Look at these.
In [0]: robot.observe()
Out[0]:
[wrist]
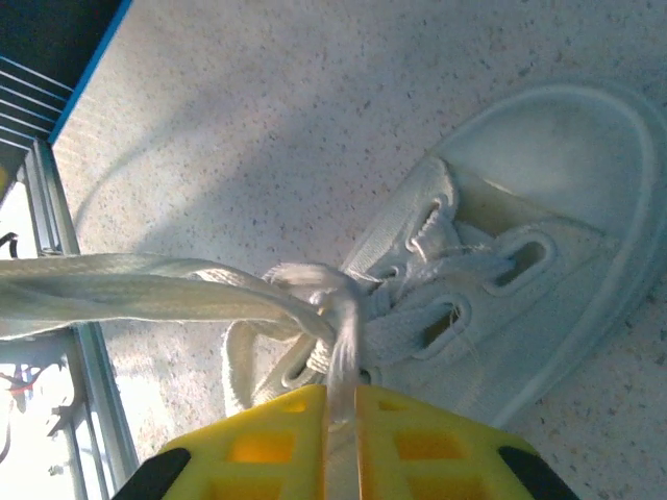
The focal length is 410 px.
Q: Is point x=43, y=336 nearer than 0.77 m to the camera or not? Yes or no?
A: yes
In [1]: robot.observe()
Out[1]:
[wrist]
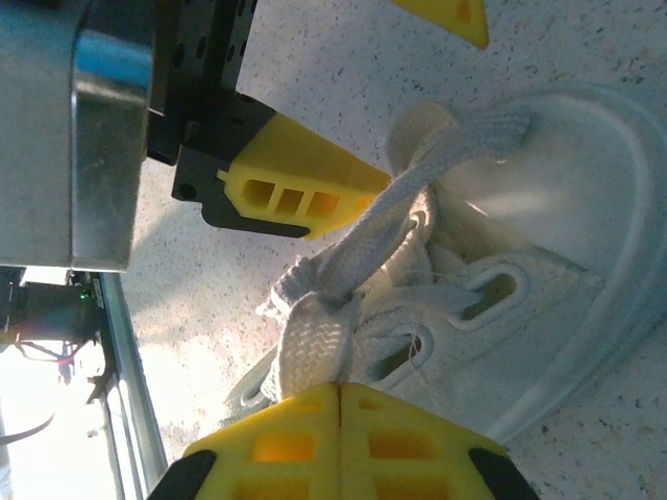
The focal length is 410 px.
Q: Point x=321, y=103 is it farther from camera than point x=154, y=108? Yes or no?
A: yes
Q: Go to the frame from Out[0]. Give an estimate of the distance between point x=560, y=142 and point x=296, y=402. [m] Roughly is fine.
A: 0.11
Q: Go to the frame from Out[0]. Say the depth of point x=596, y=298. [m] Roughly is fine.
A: 0.12
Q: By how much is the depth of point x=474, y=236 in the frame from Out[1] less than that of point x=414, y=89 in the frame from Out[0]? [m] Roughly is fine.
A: 0.10
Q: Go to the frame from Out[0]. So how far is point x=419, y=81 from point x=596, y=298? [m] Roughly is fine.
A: 0.15
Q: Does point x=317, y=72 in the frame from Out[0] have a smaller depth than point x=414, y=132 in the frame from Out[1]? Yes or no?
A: no
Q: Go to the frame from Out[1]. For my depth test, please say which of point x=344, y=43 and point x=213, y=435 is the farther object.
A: point x=344, y=43
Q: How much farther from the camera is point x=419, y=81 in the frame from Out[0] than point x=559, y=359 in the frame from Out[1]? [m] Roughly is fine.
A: 0.11
